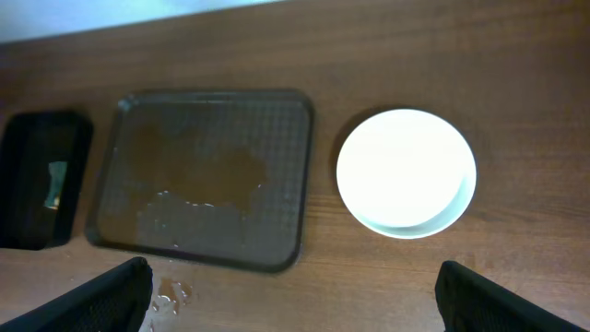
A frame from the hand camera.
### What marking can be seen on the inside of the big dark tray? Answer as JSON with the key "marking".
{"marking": "irregular brownish patches"}

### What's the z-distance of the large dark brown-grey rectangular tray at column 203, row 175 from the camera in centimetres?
The distance between the lens and the large dark brown-grey rectangular tray at column 203, row 175 is 52.9 centimetres.

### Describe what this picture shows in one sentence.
A wooden surface holds a dark rectangular tray with brownish patches, a round white dish to its right and a smaller black tray or box at the left edge, with two dark gripper fingers at the bottom.

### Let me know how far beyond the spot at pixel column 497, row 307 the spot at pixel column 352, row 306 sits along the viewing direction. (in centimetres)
The spot at pixel column 352, row 306 sits deeper in the scene than the spot at pixel column 497, row 307, by 35.3 centimetres.

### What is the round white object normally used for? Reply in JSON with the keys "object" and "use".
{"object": "round white plate or shallow bowl", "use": "holding or serving food"}

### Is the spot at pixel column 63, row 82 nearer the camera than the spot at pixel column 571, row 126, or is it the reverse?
Out of the spot at pixel column 63, row 82 and the spot at pixel column 571, row 126, closest to the camera is the spot at pixel column 571, row 126.

